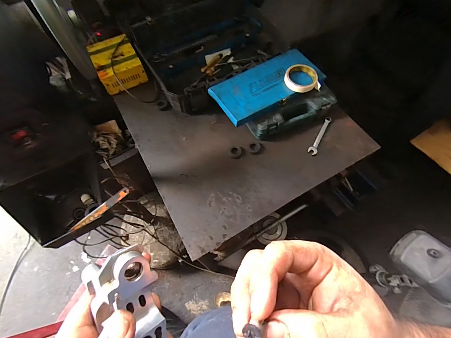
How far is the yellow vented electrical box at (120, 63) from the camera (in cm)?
79.2
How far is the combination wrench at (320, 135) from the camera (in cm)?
70.8
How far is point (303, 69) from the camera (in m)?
0.667
